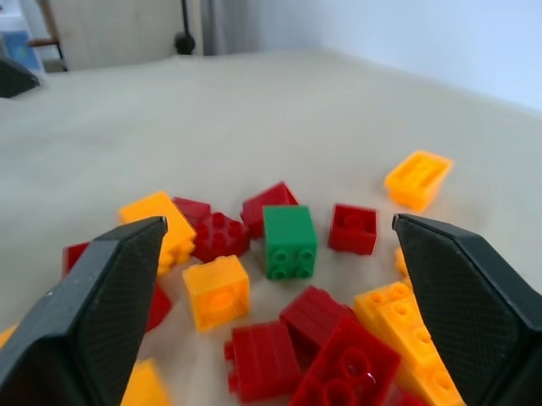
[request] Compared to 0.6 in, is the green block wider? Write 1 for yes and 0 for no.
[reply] 1
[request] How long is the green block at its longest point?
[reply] From one end to the other, the green block is roughly 1.9 in.
